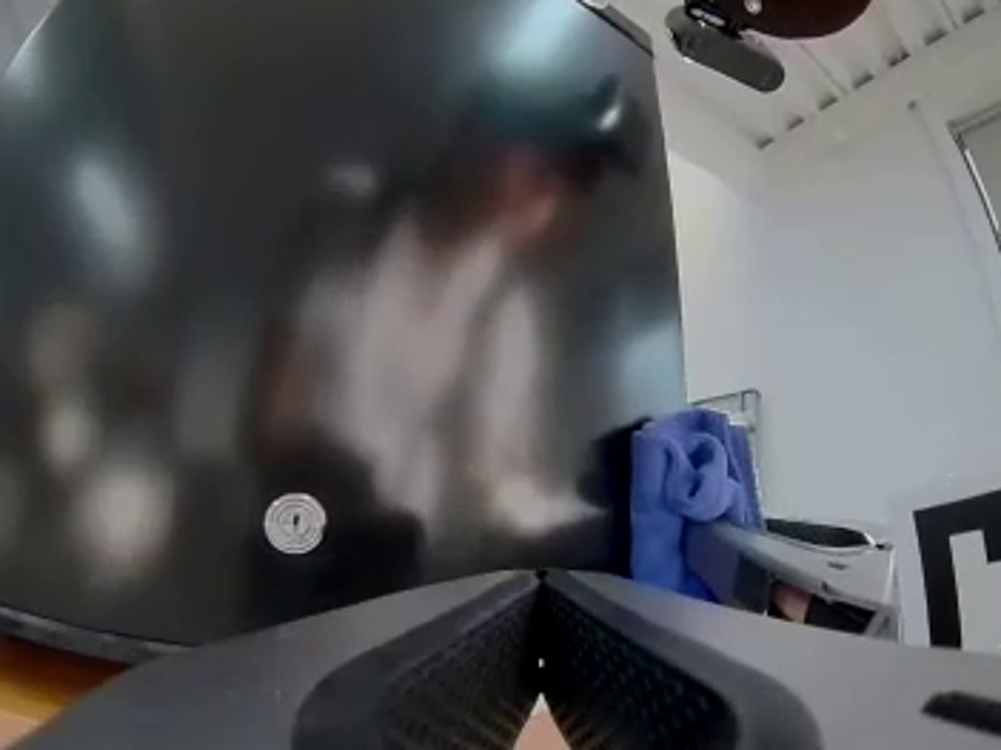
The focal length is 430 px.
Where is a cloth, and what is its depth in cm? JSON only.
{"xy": [691, 460], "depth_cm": 19.9}
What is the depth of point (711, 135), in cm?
233.0
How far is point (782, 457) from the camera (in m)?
2.262
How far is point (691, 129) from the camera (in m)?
2.251
